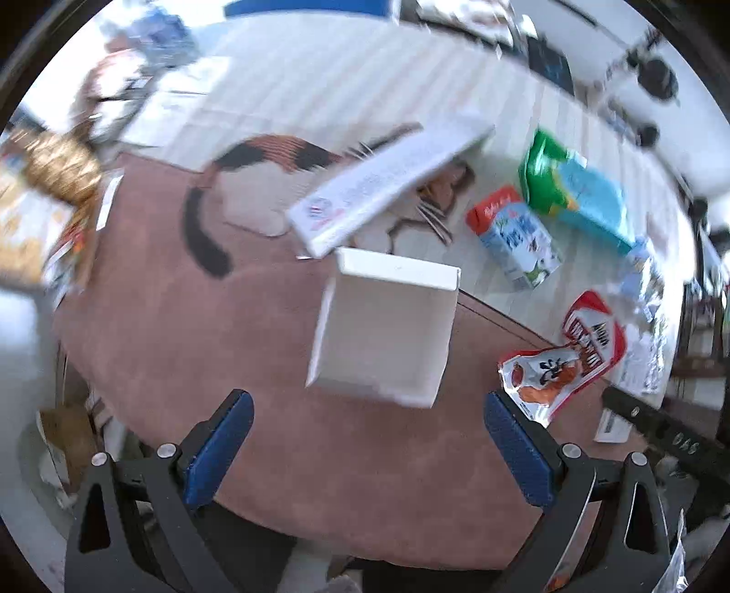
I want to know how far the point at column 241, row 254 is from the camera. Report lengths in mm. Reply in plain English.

The point at column 241, row 254 has a depth from the camera of 246 mm.

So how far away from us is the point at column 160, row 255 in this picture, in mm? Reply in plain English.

The camera sees the point at column 160, row 255 at a depth of 251 mm.

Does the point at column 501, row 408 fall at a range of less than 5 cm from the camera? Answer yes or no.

no

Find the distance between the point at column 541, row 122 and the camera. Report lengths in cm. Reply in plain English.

Relative to the camera, the point at column 541, row 122 sits at a depth of 25.3 cm.

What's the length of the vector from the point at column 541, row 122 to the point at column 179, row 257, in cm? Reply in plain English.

The actual distance between the point at column 541, row 122 and the point at column 179, row 257 is close to 47.1 cm.

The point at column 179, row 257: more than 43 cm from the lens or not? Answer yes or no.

no

